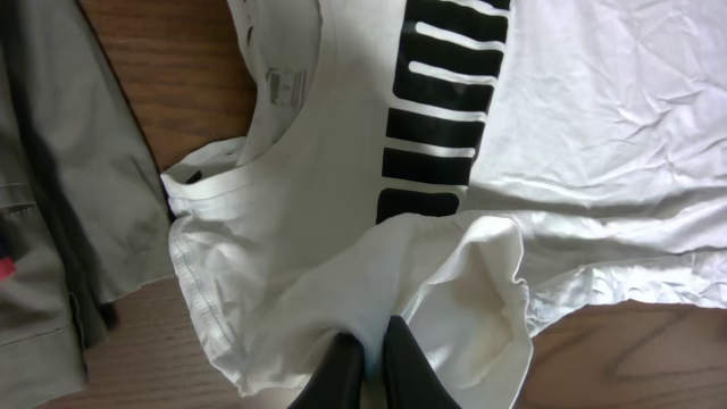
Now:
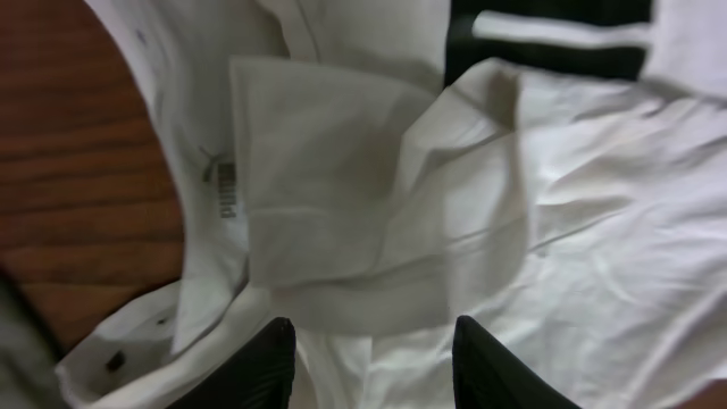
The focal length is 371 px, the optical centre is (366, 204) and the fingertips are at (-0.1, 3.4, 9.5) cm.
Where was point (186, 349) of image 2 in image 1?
[244, 164]
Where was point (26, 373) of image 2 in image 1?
[144, 173]
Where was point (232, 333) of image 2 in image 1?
[271, 156]
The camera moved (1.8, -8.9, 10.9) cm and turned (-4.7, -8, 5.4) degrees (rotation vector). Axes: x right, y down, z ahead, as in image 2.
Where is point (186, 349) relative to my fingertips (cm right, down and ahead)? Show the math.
Same point in image 1: (244, 164)
Lens distortion: small
Corrected for the turn = (244, 164) rotated by (4.7, 8, -5.4) degrees = (294, 144)
Shift in y = 144 − 349 = -205 px
Pixels from centre = 144 − 204 = -60 px
Depth = (focal length × move down − pixels from centre × move ahead) / shift = (371 × (-8.9) − (-60) × 10.9) / (-205) = (-3301.9 − (-654)) / (-205) = -2647.9 / (-205) = 12.9 cm
Right of the camera = (x − centre x) × depth / focal length = (186 − 366) × 12.9 / 371 = -6.3 cm
Down from the camera = (y − centre y) × depth / focal length = (349 − 204) × 12.9 / 371 = 5.0 cm
Offset = (right, down, depth) − fingertips = (-6.3, 5.0, 12.9) − (-0.1, 3.4, 9.5) = (-6.2, 1.6, 3.4) cm
Between the fingers? no
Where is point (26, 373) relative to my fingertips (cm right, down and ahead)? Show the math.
Same point in image 1: (144, 173)
Lens distortion: small
Corrected for the turn = (144, 173) rotated by (4.7, 8, -5.4) degrees = (205, 163)
Shift in y = 163 − 373 = -210 px
Pixels from centre = 163 − 204 = -41 px
Depth = (focal length × move down − pixels from centre × move ahead) / shift = (371 × (-8.9) − (-41) × 10.9) / (-210) = (-3301.9 − (-446.9)) / (-210) = -2855 / (-210) = 13.6 cm
Right of the camera ≈ -12.6 cm
Down from the camera ≈ 6.3 cm
Offset = (right, down, depth) − fingertips = (-12.6, 6.3, 13.6) − (-0.1, 3.4, 9.5) = (-12.5, 2.9, 4.1) cm
Between the fingers? no
